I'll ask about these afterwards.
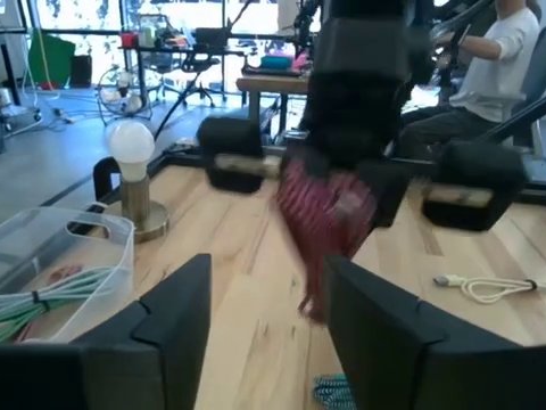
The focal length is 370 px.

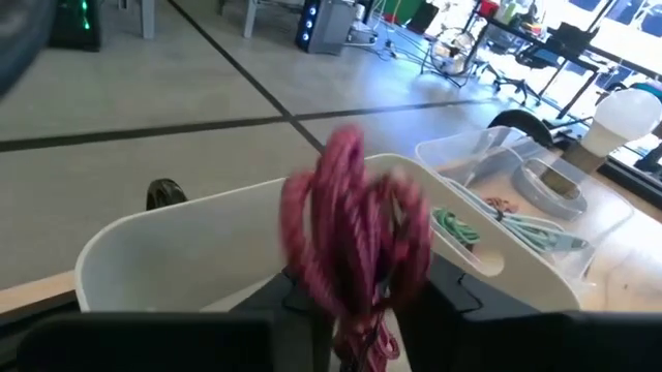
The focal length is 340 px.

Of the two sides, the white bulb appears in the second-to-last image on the left.
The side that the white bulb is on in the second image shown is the right.
